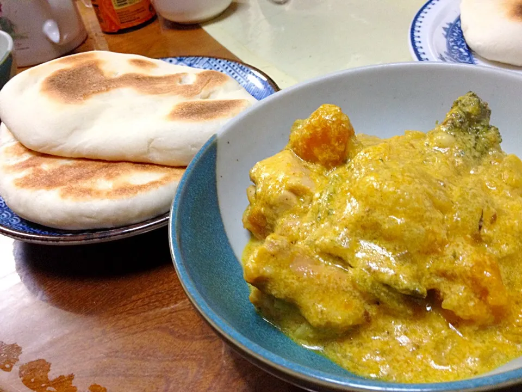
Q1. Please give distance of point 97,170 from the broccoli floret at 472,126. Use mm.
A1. About 203 millimetres.

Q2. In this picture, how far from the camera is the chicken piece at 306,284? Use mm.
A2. About 260 millimetres.

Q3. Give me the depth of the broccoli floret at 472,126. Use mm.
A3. About 303 millimetres.

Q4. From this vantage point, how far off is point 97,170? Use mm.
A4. About 361 millimetres.

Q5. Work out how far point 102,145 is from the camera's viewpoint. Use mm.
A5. About 362 millimetres.

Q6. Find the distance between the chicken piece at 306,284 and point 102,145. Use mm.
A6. About 163 millimetres.

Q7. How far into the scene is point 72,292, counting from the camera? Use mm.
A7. About 342 millimetres.

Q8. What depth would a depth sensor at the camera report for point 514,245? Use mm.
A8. About 267 millimetres.

